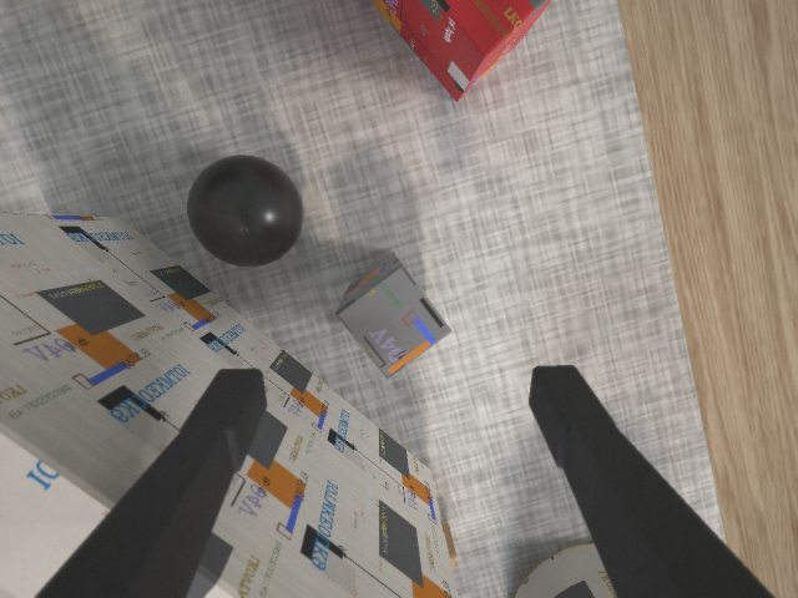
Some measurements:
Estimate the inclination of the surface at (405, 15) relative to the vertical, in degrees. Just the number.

0

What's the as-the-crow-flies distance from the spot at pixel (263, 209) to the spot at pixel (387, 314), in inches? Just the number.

2.3

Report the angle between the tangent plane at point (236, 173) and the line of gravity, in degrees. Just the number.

53

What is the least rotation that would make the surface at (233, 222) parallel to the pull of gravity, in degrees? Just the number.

79

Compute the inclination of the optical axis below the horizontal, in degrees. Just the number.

81

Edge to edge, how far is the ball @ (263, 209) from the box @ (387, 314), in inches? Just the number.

1.0

